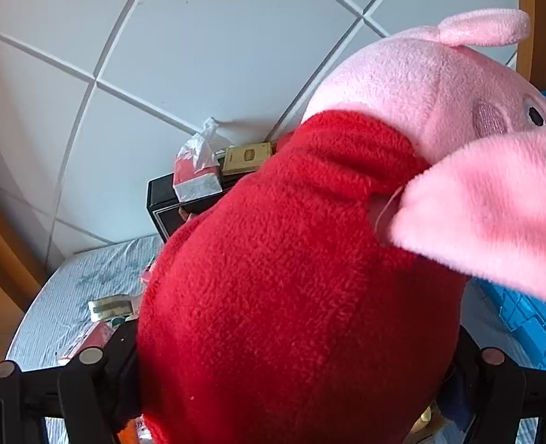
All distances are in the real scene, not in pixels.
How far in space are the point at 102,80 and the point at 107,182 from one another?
27.1 centimetres

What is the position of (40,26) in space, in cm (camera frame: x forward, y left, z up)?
(49.5, 52.3, 41.5)

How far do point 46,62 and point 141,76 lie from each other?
25.0 cm

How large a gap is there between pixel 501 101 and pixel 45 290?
1.008 meters

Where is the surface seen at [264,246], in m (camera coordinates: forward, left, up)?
(0.077, 0.002, -0.006)

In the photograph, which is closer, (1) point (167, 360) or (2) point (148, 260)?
(1) point (167, 360)

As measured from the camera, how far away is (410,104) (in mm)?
84

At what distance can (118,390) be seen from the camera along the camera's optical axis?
0.229 ft

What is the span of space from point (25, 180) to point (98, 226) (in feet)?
0.875

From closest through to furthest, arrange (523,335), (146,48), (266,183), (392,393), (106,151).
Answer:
(392,393) < (266,183) < (523,335) < (146,48) < (106,151)

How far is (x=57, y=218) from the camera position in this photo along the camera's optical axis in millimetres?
836

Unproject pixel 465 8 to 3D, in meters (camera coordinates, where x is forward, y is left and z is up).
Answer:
(0.526, -0.424, 0.469)

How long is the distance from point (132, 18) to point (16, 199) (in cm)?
64.0

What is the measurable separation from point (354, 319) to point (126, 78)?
2.356 feet

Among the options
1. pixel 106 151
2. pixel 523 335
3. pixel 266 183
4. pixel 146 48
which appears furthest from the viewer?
pixel 106 151

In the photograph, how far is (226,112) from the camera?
685 millimetres

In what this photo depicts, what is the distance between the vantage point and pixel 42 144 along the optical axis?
684 millimetres

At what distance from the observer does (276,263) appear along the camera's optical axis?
75 mm

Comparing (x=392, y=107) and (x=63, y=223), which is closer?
(x=392, y=107)

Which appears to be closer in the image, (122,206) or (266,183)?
(266,183)

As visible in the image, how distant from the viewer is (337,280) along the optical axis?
0.071 metres

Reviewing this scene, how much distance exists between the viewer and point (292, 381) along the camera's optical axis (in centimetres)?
6.6

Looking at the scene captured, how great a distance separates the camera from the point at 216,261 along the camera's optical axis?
0.079 meters
